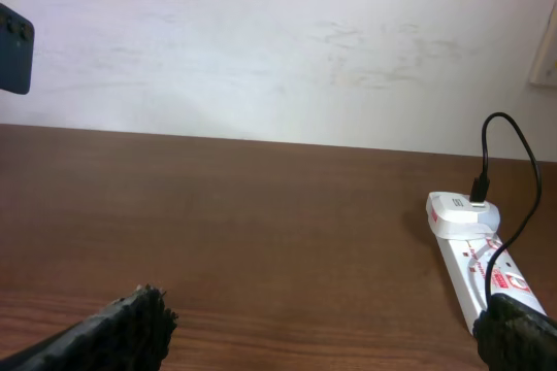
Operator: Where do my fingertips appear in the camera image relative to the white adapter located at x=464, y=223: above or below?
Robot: below
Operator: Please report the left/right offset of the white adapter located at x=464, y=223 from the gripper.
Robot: 14.2 centimetres to the right
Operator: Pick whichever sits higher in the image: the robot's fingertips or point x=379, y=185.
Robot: point x=379, y=185
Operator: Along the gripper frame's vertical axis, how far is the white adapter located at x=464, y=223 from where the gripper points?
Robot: 11.0 centimetres down
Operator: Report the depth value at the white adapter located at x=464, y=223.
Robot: about 34.8 centimetres
